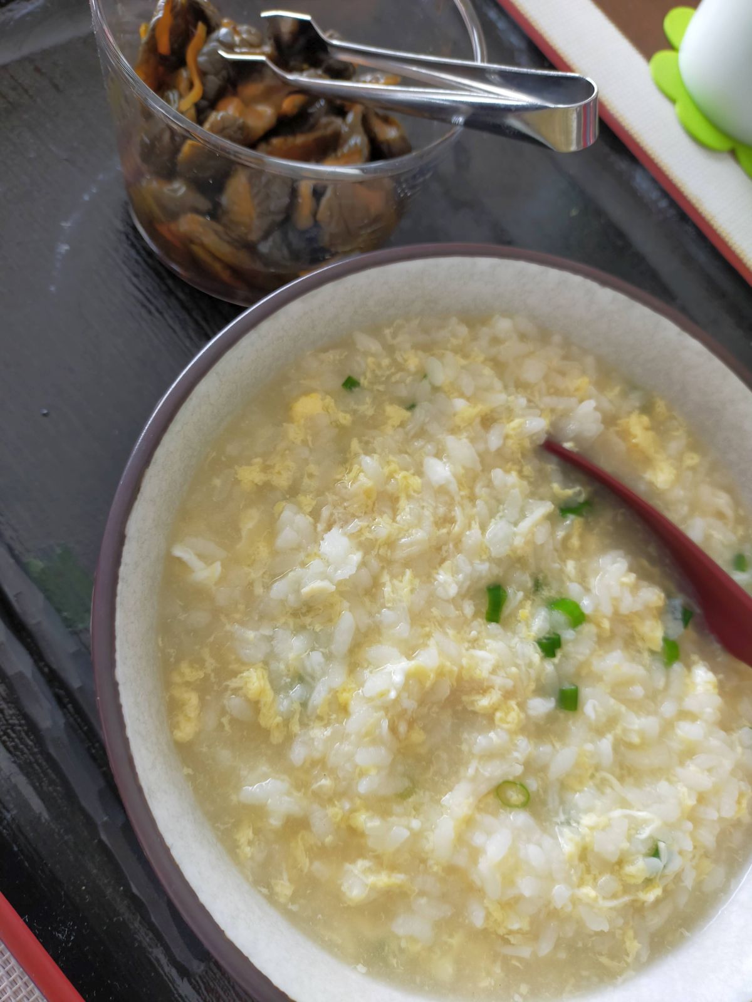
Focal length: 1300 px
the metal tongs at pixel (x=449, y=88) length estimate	4 in.
